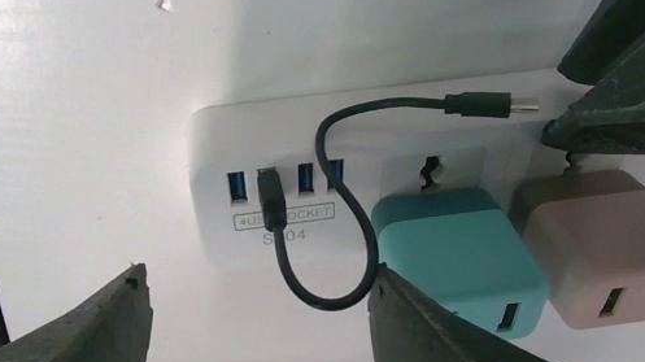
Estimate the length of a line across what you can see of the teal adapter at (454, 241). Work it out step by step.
True size ≈ 5.4 cm
Opposite edges: (393, 197), (543, 306)
Apparent size = sqrt((543 - 393)^2 + (306 - 197)^2) = 185 px
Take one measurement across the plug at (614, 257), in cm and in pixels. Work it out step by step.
True size ≈ 5.0 cm
Opposite edges: (603, 172), (624, 322)
Apparent size = sqrt((624 - 603)^2 + (322 - 172)^2) = 151 px
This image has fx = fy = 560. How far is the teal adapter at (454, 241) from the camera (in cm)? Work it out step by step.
Depth = focal length * true size / apparent size = 560 * 5.4 / 185 = 16.3 cm
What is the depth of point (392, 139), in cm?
17.2
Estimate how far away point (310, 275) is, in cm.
25.1
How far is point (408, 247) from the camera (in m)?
0.165
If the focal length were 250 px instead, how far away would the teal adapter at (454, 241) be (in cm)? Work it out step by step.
Depth = focal length * true size / apparent size = 250 * 5.4 / 185 = 7.3 cm
